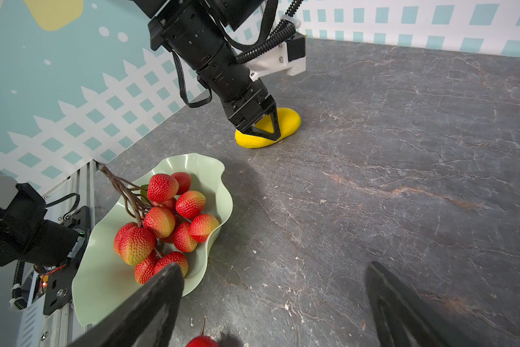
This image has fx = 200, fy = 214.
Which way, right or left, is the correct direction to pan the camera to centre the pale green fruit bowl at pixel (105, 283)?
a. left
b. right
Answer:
a
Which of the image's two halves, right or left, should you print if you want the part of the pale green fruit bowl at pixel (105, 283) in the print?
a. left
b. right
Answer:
a
